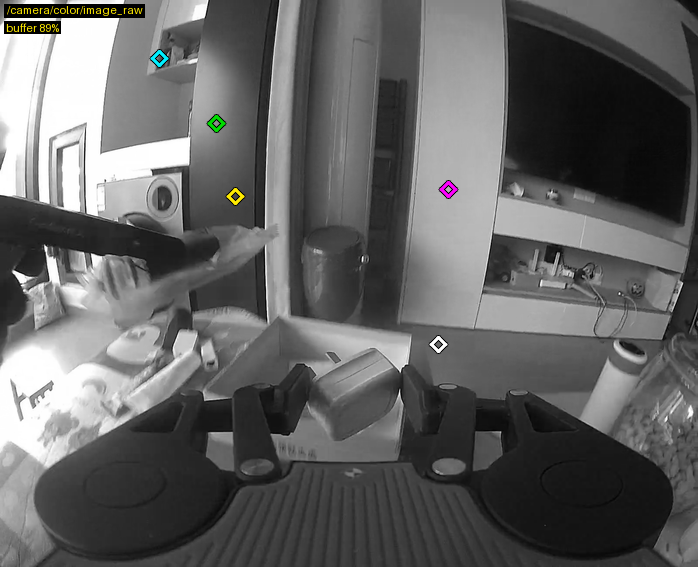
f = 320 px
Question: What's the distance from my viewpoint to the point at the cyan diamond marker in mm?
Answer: 1308 mm.

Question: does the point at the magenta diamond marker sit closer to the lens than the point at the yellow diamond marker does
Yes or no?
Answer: No.

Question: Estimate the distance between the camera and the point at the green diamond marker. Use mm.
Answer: 1078 mm.

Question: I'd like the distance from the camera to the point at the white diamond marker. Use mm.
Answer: 1627 mm.

